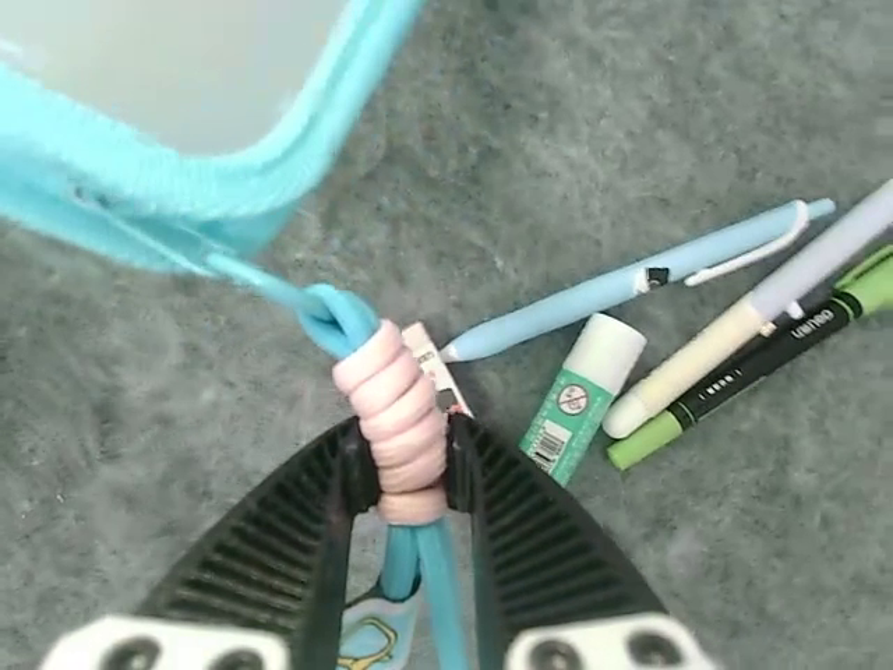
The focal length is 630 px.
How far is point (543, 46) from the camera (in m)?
0.23
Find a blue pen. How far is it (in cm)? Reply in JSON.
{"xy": [628, 286], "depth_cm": 22.1}
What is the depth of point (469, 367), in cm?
22.1
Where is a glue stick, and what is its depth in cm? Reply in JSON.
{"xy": [579, 405], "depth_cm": 20.8}
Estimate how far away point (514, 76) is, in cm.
23.1
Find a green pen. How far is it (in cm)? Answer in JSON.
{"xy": [755, 362], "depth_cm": 22.7}
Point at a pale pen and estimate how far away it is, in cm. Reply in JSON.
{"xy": [754, 328], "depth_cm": 22.7}
